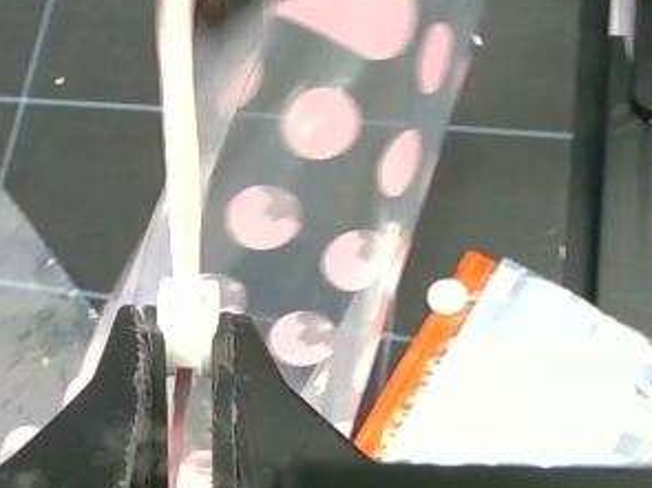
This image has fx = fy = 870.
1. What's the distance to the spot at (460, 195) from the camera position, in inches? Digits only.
16.3
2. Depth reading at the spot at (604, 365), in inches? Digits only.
14.7
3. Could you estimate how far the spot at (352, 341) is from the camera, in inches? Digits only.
15.2
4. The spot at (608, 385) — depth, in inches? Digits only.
14.6
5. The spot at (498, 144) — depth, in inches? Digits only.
16.5
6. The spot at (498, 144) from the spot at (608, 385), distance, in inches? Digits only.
4.7
